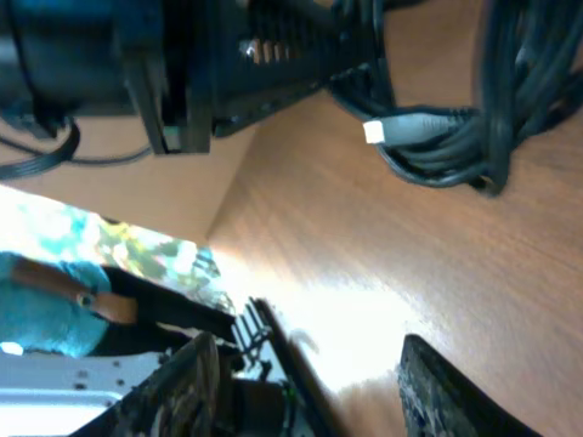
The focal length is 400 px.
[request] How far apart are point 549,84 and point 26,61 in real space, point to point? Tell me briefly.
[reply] About 16.2 cm apart.
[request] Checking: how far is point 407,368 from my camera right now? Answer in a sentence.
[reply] It's 8.5 cm away.
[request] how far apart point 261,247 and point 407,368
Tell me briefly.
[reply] ~59.9 cm
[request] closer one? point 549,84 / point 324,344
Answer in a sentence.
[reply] Point 549,84 is closer to the camera.
